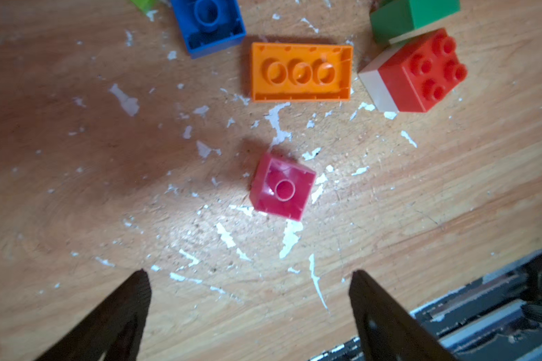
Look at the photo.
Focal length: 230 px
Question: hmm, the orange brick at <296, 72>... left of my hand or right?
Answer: From what I can see, right.

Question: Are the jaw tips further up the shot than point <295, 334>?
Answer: Yes.

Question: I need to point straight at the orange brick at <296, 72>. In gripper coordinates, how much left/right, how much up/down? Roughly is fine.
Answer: Go 3 centimeters right and 6 centimeters up.

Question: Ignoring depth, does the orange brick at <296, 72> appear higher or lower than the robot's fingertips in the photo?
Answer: In the photo, the orange brick at <296, 72> appears higher than the robot's fingertips.

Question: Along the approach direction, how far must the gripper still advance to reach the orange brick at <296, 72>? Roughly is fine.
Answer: It's 9 centimeters.

